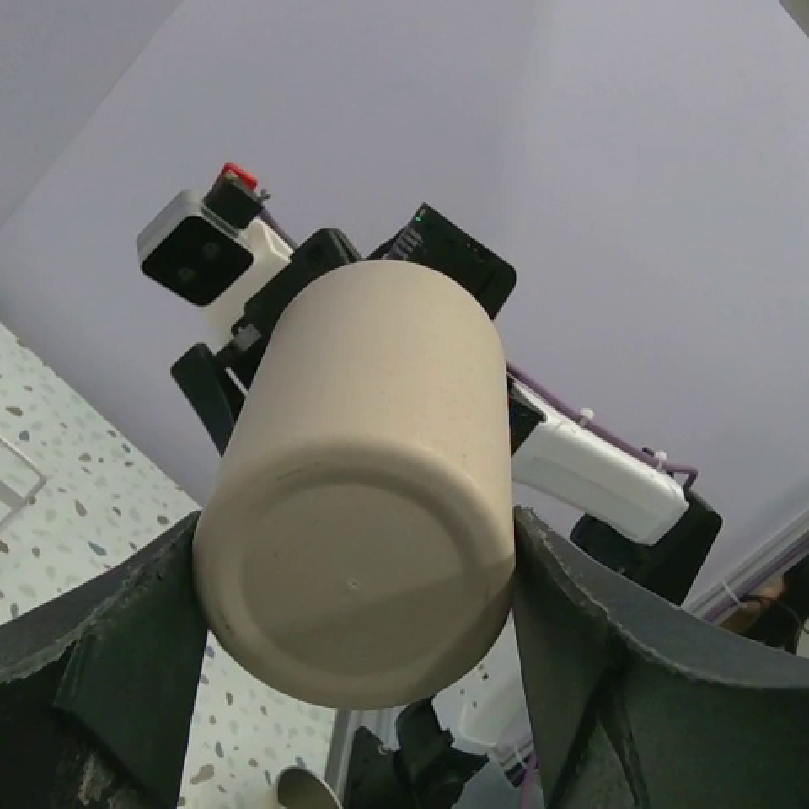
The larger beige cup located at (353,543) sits 11.7 cm from the camera.
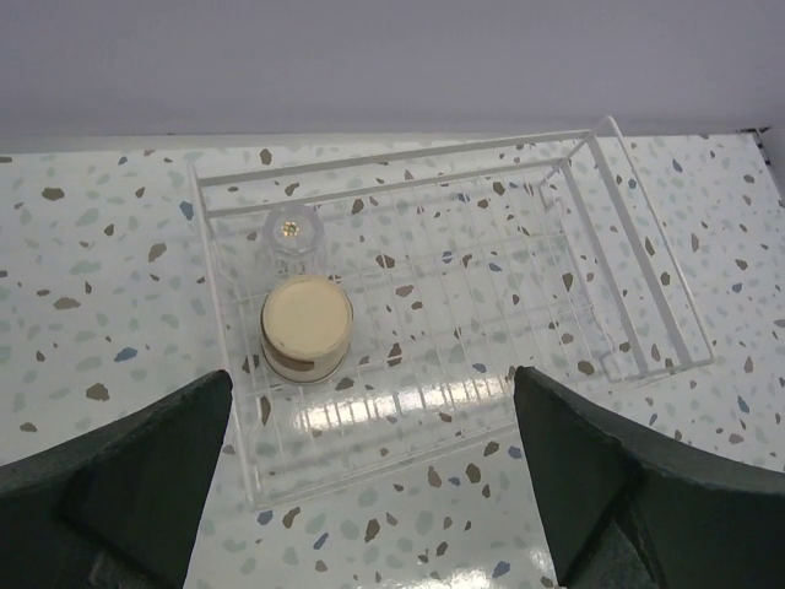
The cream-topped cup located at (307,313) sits 34.7 cm from the camera.
